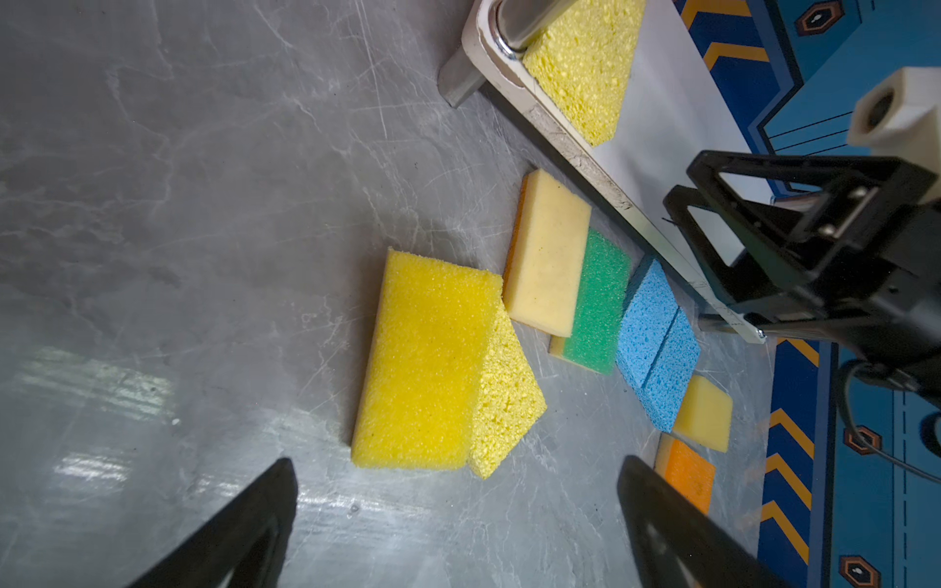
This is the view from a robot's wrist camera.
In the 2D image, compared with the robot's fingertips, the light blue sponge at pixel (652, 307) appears higher.
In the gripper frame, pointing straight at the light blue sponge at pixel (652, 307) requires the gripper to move down.
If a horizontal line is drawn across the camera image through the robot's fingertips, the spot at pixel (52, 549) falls below it.
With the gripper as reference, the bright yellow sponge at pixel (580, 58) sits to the right.
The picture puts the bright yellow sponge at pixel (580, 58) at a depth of 196 mm.
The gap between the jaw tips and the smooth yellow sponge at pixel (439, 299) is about 107 mm.
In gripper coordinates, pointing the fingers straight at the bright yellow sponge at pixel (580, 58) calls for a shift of 75 mm to the right and 115 mm up.
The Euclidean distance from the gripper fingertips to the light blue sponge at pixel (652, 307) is 355 mm.
